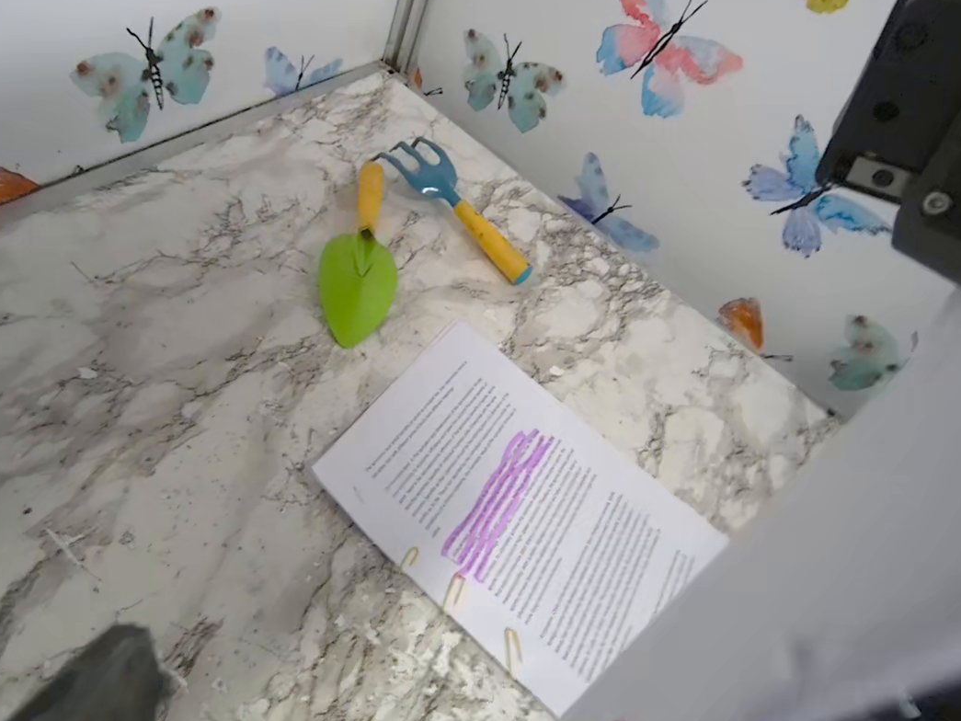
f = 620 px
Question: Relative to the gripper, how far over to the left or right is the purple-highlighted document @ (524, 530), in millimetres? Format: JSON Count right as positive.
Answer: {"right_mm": 77}

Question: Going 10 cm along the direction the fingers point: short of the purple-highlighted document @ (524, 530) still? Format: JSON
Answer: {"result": true}

